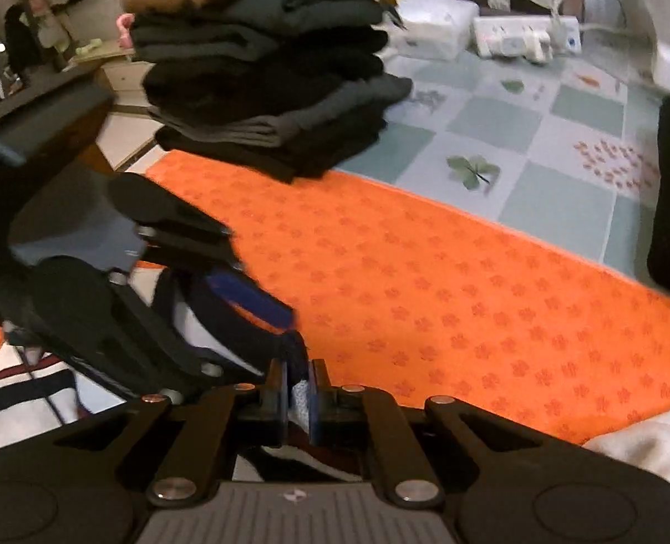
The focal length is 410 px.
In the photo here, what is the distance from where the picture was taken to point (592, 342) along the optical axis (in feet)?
0.780

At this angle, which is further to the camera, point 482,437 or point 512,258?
point 512,258

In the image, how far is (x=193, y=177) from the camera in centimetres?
43.4

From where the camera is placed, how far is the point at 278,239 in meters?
0.349

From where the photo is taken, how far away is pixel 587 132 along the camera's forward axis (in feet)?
1.262

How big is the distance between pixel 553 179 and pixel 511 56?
0.293 m

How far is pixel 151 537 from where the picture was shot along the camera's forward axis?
4.2 centimetres

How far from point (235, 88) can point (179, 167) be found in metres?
0.148

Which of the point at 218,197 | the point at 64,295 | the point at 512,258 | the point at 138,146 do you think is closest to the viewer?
the point at 64,295

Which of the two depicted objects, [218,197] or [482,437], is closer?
[482,437]

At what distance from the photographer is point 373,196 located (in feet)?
1.190

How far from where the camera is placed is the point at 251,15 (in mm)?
284

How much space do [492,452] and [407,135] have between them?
0.401 m

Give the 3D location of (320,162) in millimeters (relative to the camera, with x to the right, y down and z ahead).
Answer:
(-13, -104, 386)

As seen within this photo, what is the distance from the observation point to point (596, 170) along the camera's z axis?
344mm

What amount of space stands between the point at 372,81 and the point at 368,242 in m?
0.207

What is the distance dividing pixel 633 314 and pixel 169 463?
30.5 centimetres

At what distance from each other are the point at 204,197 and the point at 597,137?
43.8 cm

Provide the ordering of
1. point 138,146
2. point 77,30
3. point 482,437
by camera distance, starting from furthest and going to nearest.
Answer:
point 77,30
point 138,146
point 482,437

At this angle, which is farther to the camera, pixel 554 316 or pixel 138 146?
pixel 138 146

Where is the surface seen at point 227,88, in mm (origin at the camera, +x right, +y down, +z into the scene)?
(-98, -173, 353)

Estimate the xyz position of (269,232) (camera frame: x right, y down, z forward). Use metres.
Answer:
(-0.056, -0.035, 0.356)

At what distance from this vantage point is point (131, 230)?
0.658ft
